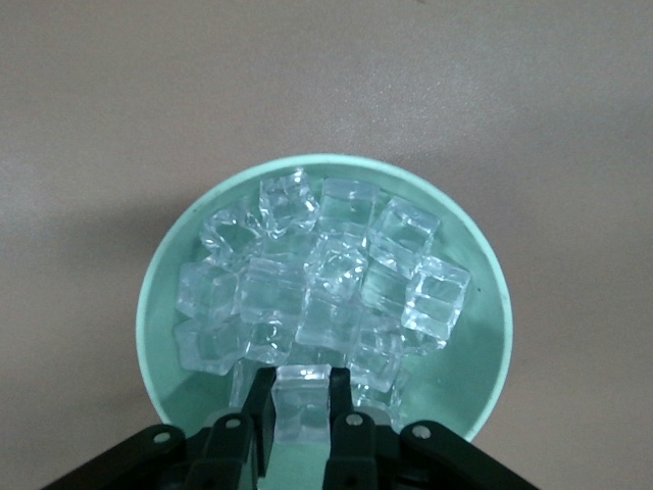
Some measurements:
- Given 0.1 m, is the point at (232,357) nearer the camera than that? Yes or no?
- No.
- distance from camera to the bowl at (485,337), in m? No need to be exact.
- 0.15 m.
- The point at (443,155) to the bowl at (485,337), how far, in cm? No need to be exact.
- 8 cm.
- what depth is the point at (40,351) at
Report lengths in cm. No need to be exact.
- 20 cm.
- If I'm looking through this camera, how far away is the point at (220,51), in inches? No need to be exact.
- 7 in.
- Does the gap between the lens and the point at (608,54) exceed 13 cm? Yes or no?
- Yes.
